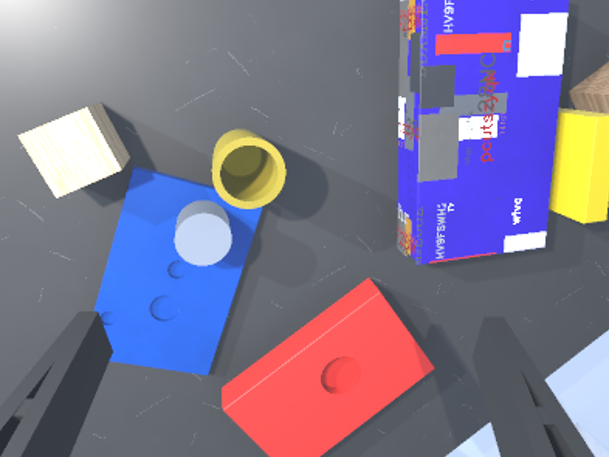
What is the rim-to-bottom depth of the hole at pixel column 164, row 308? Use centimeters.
0.3cm.
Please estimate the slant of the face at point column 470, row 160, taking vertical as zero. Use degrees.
90 deg.
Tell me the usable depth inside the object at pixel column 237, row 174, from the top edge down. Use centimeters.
5.9cm.
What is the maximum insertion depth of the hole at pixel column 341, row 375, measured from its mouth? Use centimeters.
0.9cm.
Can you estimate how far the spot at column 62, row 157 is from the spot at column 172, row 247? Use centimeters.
10.2cm.
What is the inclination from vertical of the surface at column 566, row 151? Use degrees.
0 deg.
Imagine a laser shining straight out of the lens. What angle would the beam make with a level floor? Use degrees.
67 deg.
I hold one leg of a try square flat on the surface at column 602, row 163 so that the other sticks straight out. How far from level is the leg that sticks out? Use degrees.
90 deg.
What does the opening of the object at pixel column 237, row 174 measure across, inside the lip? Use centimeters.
3.6cm.
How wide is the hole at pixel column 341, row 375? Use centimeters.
3.6cm.
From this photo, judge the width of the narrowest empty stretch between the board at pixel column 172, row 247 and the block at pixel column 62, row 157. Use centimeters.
0.6cm.
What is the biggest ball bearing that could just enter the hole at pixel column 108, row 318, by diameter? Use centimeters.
1.2cm.
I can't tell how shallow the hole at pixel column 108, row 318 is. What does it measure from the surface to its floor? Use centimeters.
0.3cm.
